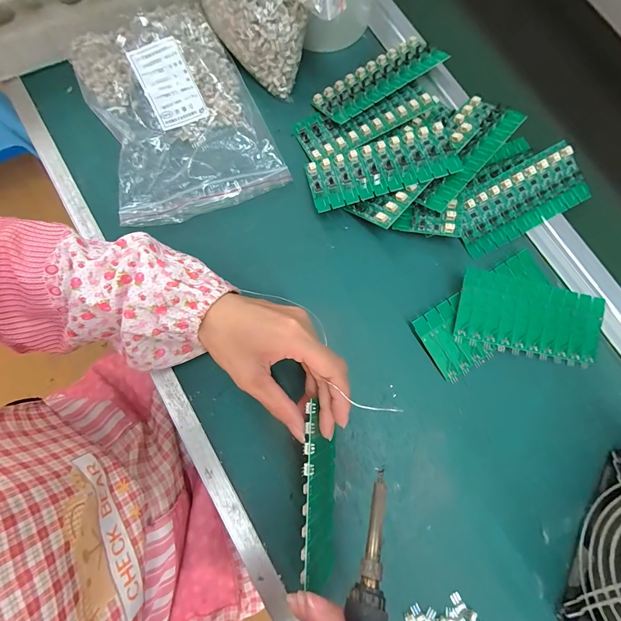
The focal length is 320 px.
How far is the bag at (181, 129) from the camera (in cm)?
32.1
